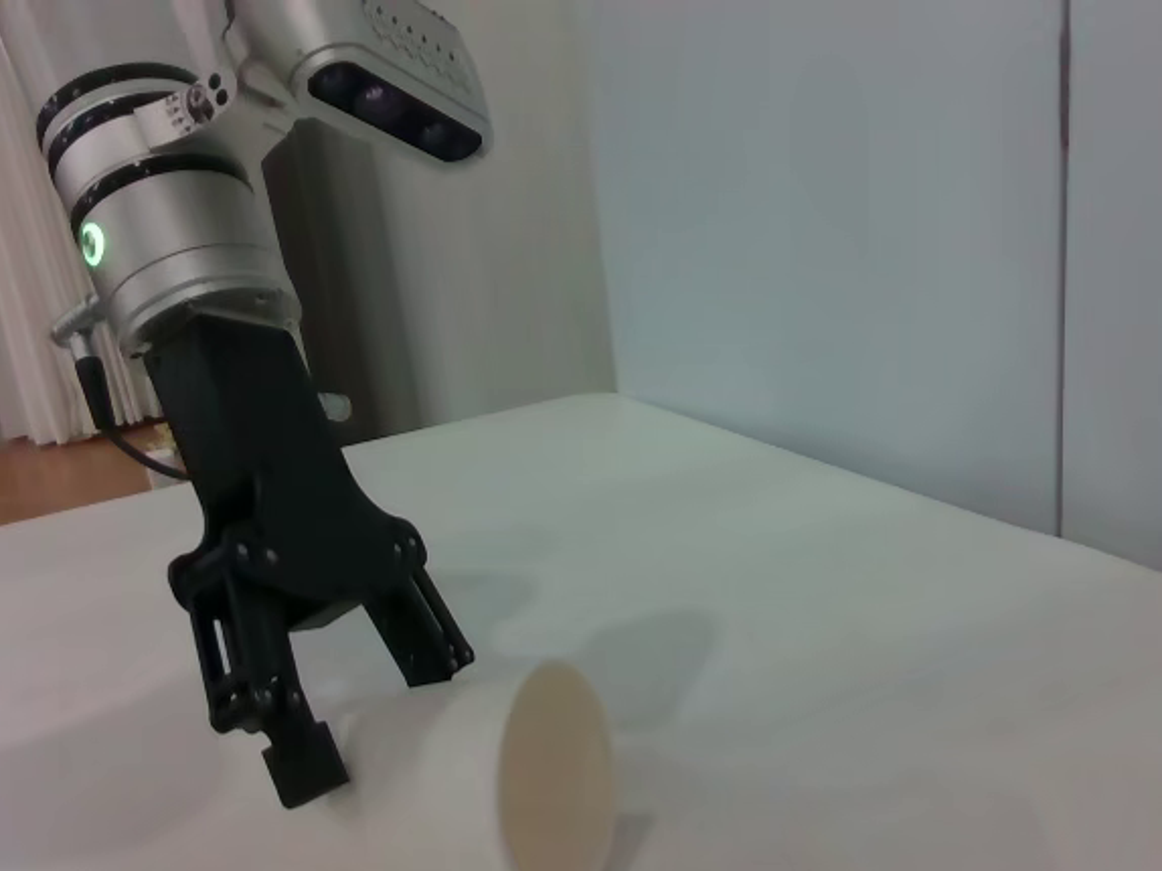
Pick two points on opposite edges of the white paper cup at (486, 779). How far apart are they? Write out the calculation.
True size ≈ 8.1 cm
Edges: (343, 754), (614, 802)
Size in the image = √((614 - 343)² + (802 - 754)²) = 275 px
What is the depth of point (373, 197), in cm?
161.9
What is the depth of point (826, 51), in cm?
61.9
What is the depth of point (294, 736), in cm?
32.3
